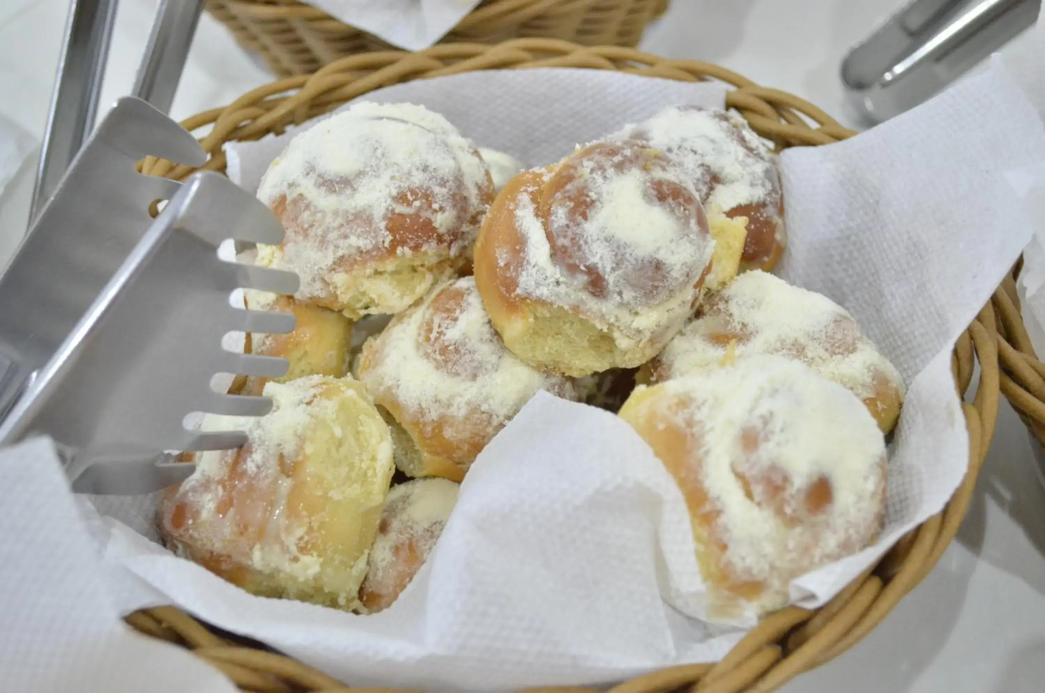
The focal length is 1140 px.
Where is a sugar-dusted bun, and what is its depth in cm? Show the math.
Position in the image: (766, 472)
Edges: (703, 372), (822, 564)
Size in pixels = √((822 - 703)² + (564 - 372)²) = 226 px
Actual size ≈ 6.8 cm
Depth = focal length × actual size / size in pixels = 1140 × 6.8 / 226 = 34.3 cm
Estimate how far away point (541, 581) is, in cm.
34.8
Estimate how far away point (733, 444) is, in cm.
34.4
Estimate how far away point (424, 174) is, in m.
0.422
